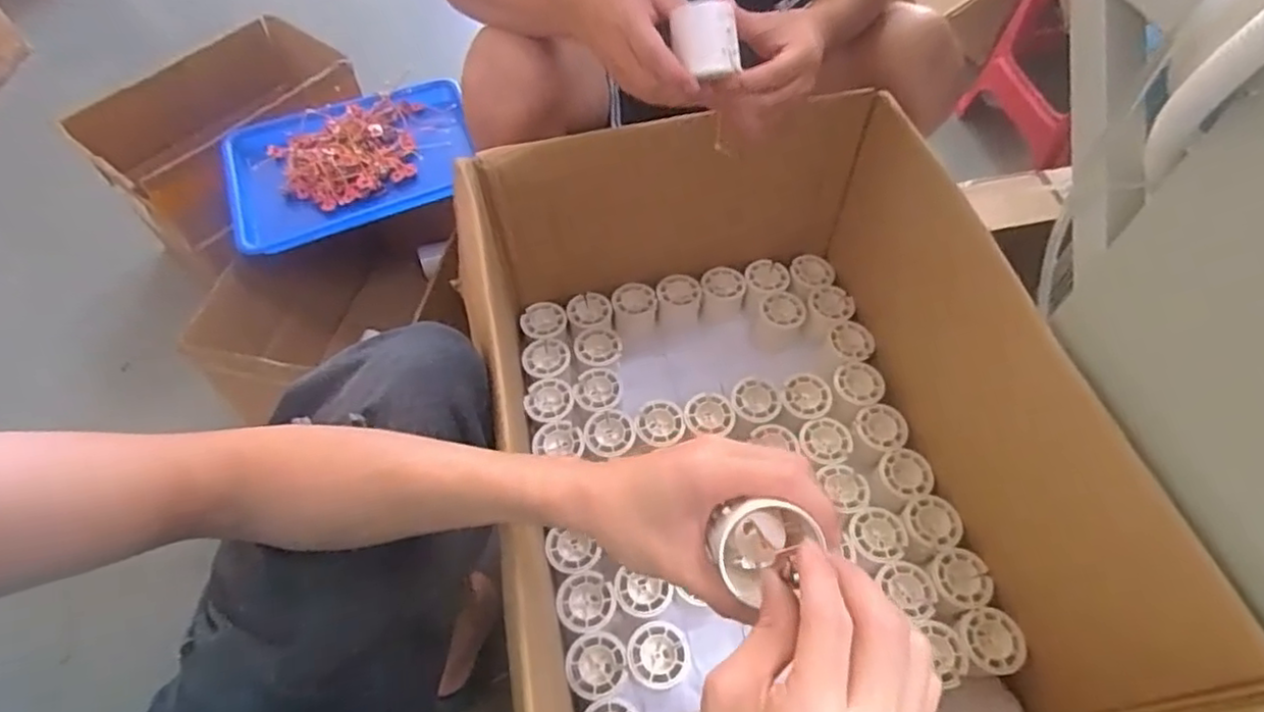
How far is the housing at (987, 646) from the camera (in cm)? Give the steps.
Opposite edges: (978, 608), (1010, 675)
Real span: about 6.8 cm
Apparent span = sqrt((1010 - 978)^2 + (675 - 608)^2) = 74 px
Focal length: about 660 px
Distance = focal length * real span / apparent span = 660 * 6.8 / 74 = 60.6 cm
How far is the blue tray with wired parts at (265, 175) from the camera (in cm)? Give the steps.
Opposite edges: (226, 195), (469, 133)
Real span: about 34.2 cm
Apparent span = sqrt((469 - 226)^2 + (195 - 133)^2) = 251 px
Distance = focal length * real span / apparent span = 660 * 34.2 / 251 = 89.9 cm
